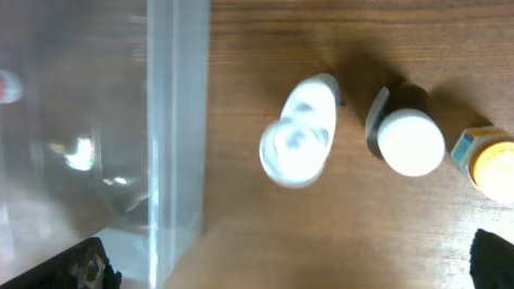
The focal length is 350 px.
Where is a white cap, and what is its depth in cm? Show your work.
Pixel: (411, 137)
Opposite edges: (386, 118), (435, 167)
Apparent size = √((435 − 386)² + (167 − 118)²) = 69 px
Real size ≈ 3.5 cm
Distance from the camera = focal length × real size / apparent size = 350 × 3.5 / 69 = 17.8 cm
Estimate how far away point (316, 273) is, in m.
0.325
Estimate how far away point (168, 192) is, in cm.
25.0
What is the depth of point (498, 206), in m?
0.276
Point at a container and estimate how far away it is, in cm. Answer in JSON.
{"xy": [495, 159], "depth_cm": 22.4}
